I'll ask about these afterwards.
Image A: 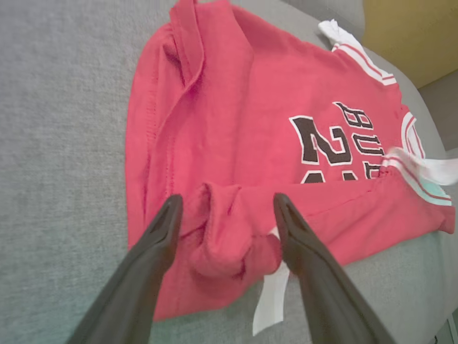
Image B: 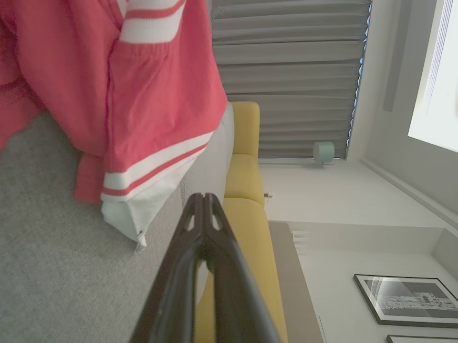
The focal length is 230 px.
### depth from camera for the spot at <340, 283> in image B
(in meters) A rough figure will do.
1.76

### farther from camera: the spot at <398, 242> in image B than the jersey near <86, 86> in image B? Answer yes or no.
Yes

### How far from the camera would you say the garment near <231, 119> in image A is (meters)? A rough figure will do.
0.15

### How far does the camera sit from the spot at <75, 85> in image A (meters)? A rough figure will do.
0.13

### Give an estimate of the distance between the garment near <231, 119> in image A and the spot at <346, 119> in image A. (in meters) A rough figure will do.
0.17

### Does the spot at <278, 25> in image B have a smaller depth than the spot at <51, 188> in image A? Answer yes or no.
No

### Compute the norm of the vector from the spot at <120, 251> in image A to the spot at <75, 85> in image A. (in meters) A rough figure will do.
0.09

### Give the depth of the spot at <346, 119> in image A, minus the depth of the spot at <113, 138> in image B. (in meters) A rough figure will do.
0.15

